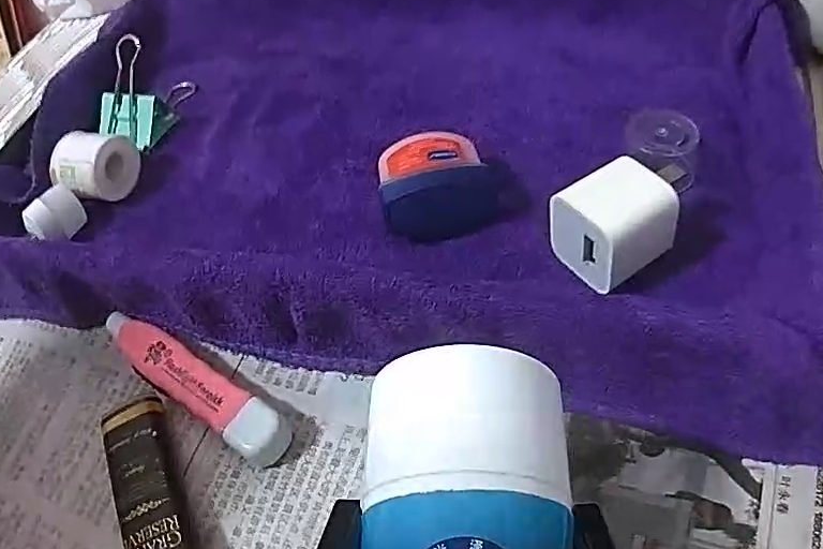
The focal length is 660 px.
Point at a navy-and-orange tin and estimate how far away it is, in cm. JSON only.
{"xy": [439, 182], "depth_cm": 19.8}
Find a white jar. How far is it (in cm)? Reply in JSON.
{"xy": [91, 159], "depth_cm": 22.9}
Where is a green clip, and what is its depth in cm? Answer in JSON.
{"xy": [132, 109], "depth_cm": 26.0}
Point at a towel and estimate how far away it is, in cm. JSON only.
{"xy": [434, 52], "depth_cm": 28.0}
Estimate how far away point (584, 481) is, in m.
0.17
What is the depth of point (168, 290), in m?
0.18
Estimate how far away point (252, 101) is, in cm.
27.6
